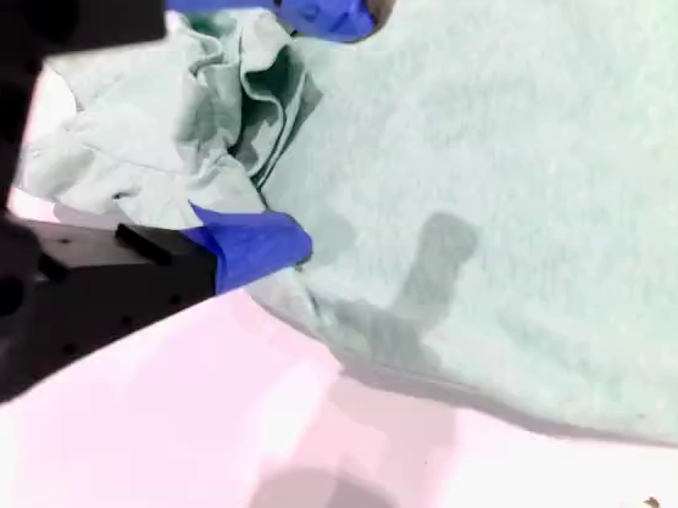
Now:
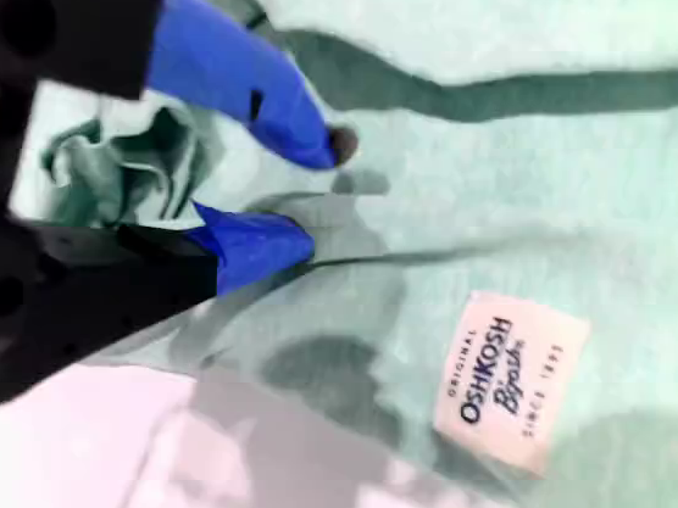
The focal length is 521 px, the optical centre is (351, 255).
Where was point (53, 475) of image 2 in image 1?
[136, 414]
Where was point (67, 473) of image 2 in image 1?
[152, 409]
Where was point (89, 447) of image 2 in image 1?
[177, 383]
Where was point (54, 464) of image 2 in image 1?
[138, 404]
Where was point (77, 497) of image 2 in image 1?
[162, 428]
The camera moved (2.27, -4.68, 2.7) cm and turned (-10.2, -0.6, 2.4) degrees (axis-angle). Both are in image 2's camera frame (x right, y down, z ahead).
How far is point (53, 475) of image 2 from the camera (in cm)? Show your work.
Match in image 1: (136, 414)
Lens distortion: too large to triangulate
Depth ≈ 17.2 cm
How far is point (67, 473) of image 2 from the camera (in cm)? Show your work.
Match in image 1: (152, 409)
Lens distortion: too large to triangulate
Depth ≈ 16.8 cm
